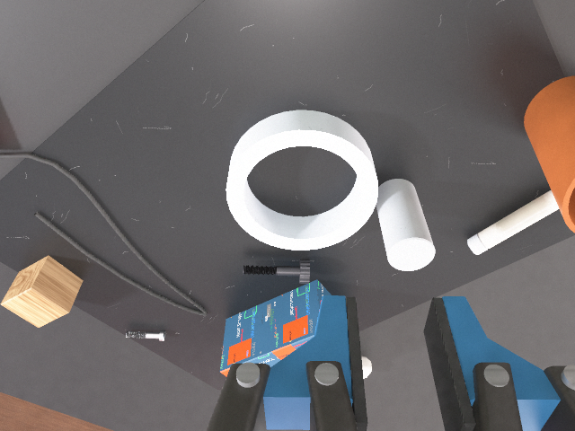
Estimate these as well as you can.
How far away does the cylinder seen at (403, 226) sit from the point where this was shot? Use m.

0.295

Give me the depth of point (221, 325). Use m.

0.440

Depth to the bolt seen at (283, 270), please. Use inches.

14.8

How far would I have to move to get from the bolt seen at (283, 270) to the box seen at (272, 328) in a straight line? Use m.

0.051

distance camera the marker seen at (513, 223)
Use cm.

34.3

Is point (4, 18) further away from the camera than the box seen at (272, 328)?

no

